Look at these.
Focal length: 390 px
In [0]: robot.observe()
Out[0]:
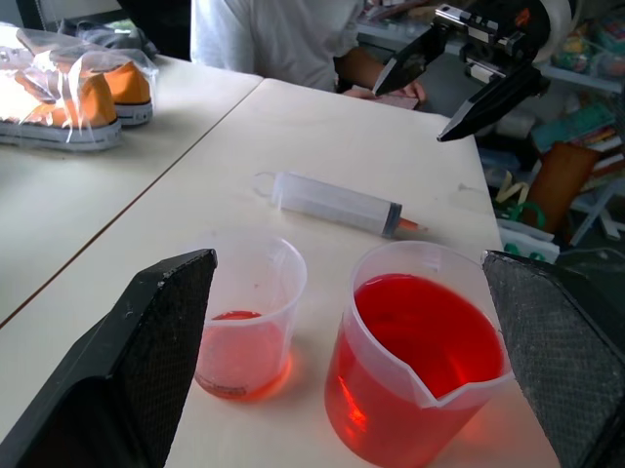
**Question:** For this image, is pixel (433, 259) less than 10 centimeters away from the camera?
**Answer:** Nope.

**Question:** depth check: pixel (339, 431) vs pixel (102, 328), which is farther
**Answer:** Pixel (339, 431).

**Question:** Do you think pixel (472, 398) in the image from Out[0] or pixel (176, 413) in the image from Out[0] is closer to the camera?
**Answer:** Pixel (176, 413) in the image from Out[0].

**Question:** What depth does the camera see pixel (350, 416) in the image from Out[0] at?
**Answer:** Approximately 21.1 centimeters.

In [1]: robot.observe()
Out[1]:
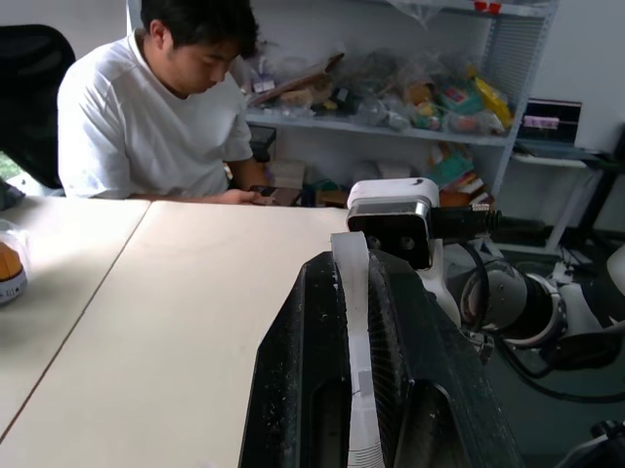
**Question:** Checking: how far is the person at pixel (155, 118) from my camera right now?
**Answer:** Approximately 84.6 centimeters.

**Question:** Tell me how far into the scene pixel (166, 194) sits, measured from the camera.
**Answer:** Approximately 93.8 centimeters.

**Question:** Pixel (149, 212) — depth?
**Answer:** Approximately 66.2 centimeters.

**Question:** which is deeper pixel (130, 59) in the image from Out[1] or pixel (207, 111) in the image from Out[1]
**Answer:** Pixel (207, 111) in the image from Out[1].

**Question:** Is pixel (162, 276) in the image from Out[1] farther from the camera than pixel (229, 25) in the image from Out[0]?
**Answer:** Nope.

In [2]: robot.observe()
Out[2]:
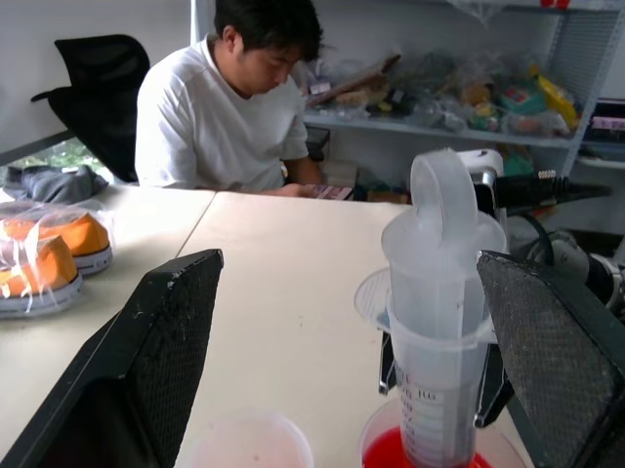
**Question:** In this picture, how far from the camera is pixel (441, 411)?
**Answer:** Approximately 16.1 centimeters.

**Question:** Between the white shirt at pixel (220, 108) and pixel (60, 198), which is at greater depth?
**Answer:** The white shirt at pixel (220, 108).

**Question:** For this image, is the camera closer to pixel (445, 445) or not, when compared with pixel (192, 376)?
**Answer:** Nope.

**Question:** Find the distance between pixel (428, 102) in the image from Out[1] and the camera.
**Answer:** Approximately 156.9 centimeters.

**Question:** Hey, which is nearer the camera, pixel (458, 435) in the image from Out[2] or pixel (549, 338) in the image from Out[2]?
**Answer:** Pixel (549, 338) in the image from Out[2].

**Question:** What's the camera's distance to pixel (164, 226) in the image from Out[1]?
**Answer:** Approximately 62.1 centimeters.

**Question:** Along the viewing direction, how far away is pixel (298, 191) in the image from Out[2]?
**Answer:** Approximately 93.1 centimeters.

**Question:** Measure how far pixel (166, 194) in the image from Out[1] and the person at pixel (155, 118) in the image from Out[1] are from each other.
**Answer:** Approximately 18.3 centimeters.

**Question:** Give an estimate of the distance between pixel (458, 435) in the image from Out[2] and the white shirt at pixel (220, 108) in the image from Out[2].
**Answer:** Approximately 86.6 centimeters.

